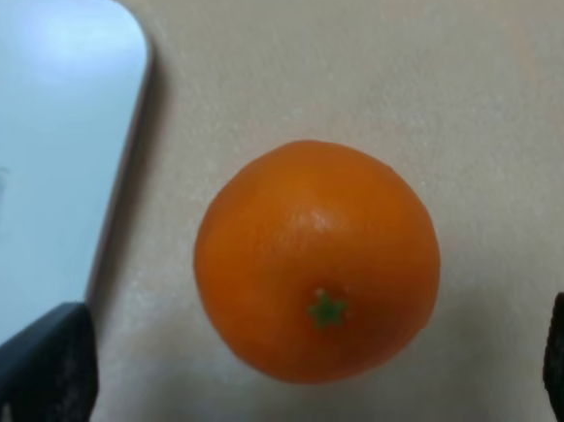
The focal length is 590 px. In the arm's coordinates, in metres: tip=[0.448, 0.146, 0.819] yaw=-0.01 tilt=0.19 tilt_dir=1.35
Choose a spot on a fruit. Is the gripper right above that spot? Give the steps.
Fruit: at (317, 256)
Spot straight below the gripper: (306, 288)
Offset right in the image ≈ 0.003 m
Offset up in the image ≈ 0.009 m
Image right, in the arm's axes = (cos(yaw), sin(yaw)) = (cos(-0.01), sin(-0.01)) = (1.000, -0.010)
Image up, in the arm's axes = (-sin(yaw), cos(yaw)) = (0.010, 1.000)
Move = offset right * image right + offset up * image up = 0.003 * (1.000, -0.010) + 0.009 * (0.010, 1.000) = (0.003, 0.009) m
New position = tip + move = (0.448, 0.146) + (0.003, 0.009) = (0.451, 0.155) m
Length of the move = sqrt(0.003^2 + 0.009^2) = 0.009 m
Lined up (within 0.02 m)? 0.009 < 0.02, so yes
